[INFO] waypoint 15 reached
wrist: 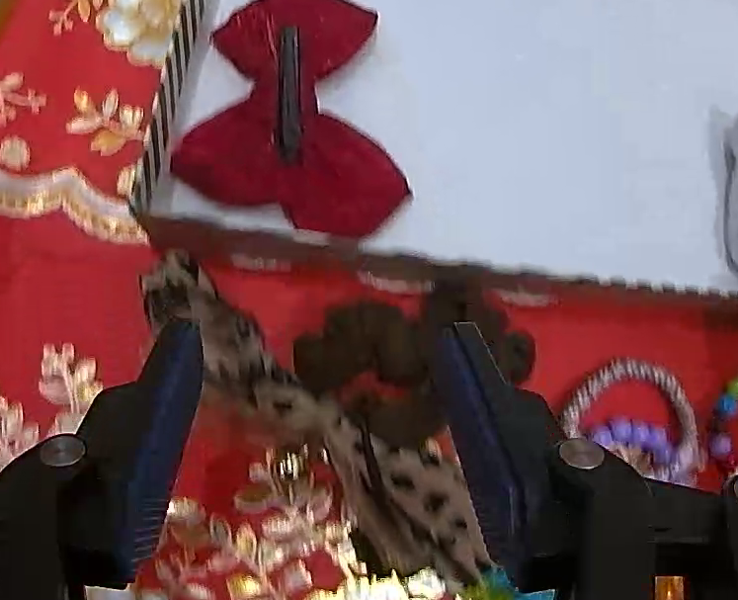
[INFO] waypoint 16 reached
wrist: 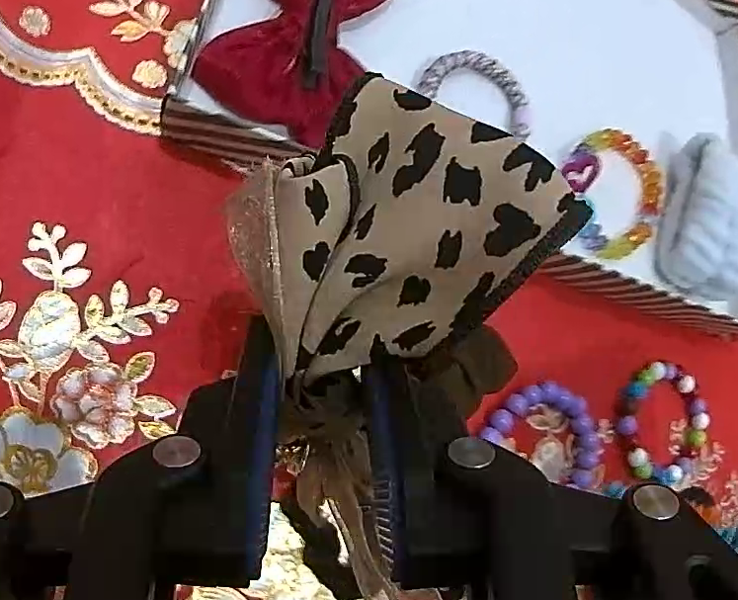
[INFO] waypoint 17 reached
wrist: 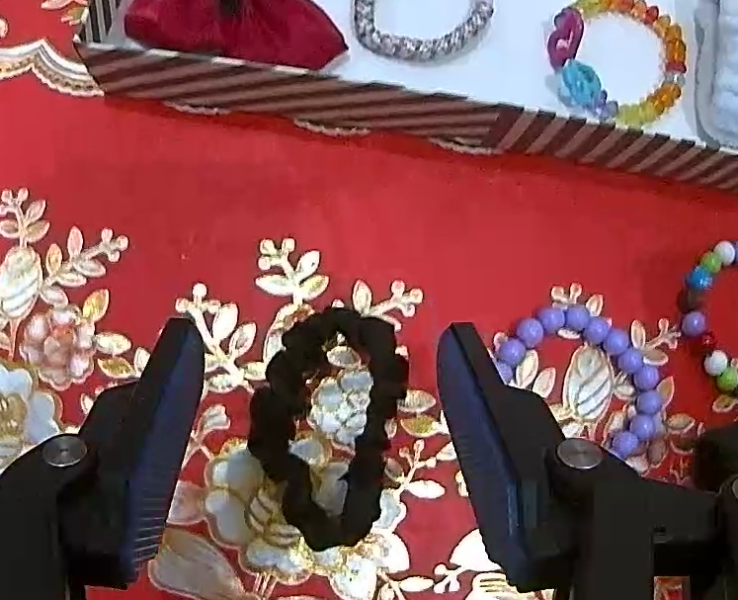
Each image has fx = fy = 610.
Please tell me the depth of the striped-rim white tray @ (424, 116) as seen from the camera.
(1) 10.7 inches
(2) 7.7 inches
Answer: 2
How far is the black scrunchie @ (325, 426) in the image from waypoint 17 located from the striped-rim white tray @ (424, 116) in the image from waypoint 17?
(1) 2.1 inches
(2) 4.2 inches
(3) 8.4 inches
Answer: 2
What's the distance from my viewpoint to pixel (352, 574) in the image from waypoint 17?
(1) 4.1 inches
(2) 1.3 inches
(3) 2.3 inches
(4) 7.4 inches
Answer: 4
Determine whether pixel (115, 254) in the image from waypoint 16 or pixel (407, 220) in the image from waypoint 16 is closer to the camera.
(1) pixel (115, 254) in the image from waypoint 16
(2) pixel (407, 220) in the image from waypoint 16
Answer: 2
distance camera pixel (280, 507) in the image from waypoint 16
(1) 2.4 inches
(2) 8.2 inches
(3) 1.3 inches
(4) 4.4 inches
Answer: 2
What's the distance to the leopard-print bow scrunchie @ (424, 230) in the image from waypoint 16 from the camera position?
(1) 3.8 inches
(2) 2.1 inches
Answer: 1
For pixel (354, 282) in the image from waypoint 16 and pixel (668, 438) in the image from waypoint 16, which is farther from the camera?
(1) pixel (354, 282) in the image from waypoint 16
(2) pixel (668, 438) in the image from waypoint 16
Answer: 2
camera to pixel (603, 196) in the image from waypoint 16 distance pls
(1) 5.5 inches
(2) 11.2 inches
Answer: 2
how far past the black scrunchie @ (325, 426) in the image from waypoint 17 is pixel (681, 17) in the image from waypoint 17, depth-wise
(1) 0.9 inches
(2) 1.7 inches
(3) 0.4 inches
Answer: 2
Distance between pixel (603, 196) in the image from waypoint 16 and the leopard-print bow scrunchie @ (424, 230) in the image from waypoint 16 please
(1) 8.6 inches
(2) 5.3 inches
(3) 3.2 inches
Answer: 1
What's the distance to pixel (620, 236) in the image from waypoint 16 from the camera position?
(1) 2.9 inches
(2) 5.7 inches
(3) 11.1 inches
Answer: 3
